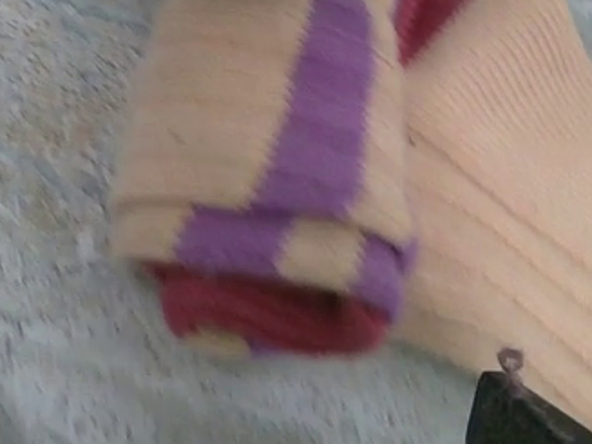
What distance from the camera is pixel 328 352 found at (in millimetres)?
107

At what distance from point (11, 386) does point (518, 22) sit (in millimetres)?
119

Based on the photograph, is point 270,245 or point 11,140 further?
point 11,140

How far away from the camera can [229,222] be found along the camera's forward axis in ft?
0.324

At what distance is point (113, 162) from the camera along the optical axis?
12.6 cm

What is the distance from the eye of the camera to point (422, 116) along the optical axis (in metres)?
0.138

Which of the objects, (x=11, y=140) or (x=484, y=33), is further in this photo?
(x=484, y=33)

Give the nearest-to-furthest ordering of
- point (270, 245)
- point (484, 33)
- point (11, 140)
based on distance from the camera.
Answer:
point (270, 245), point (11, 140), point (484, 33)

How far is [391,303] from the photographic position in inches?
4.07

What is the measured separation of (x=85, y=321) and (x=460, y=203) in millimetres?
73

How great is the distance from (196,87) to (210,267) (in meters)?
0.027

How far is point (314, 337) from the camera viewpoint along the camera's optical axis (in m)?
0.105

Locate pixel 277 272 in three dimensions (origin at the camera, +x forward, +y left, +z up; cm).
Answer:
(9.8, 0.3, -0.7)

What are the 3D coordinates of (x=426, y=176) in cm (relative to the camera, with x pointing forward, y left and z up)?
(13.7, -2.4, 0.9)

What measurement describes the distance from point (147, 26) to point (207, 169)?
0.173 ft

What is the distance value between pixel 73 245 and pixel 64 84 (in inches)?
1.23

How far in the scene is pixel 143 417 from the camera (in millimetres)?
115

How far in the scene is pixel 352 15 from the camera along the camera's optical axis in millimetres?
115

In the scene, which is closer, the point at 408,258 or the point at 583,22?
the point at 408,258

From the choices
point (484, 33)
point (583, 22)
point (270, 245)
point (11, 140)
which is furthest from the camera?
point (583, 22)

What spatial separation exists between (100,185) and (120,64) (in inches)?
1.02

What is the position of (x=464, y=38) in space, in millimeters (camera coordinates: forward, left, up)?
(146, -34, 37)

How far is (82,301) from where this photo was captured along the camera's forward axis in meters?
0.116
